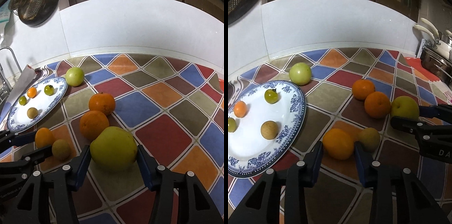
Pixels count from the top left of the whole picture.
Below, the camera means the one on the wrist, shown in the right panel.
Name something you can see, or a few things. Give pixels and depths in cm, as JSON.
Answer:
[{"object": "plate", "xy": [298, 110], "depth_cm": 15.2}, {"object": "small tan fruit", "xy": [369, 139], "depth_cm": 11.5}, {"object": "yellow-orange fruit", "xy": [338, 144], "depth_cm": 10.6}, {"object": "green tomato", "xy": [300, 74], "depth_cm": 19.2}]

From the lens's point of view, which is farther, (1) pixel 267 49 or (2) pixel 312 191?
(1) pixel 267 49

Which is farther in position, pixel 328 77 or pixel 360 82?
pixel 328 77

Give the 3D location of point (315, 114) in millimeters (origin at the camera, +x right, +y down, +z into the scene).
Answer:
(-38, 4, 163)

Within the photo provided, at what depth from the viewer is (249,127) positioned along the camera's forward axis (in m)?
0.135

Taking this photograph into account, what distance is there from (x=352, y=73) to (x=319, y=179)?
0.243 metres

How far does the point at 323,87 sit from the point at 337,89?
2.9 centimetres

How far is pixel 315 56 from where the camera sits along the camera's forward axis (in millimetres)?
280

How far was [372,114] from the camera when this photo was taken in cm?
14.9

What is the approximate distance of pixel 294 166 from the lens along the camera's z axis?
70 mm

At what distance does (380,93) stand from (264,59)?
34.1 centimetres

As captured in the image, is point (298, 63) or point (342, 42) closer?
point (298, 63)

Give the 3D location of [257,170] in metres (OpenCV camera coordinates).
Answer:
(-0.100, 0.069, 0.084)

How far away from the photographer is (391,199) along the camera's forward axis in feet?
0.128

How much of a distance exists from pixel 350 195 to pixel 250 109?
22.9 centimetres

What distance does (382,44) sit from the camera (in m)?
0.357

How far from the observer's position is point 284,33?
0.215m

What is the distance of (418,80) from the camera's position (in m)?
0.284
